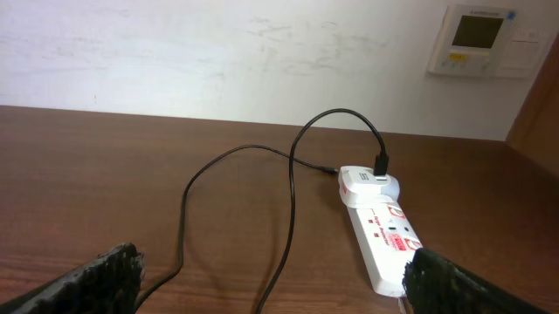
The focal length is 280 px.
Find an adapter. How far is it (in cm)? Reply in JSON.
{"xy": [364, 182], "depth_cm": 34.8}
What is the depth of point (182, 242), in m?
0.318
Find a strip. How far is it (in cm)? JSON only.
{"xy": [384, 240], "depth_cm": 30.8}
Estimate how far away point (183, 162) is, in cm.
46.0
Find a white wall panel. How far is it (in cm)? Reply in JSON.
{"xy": [480, 39], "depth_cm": 54.1}
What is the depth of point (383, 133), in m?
0.636
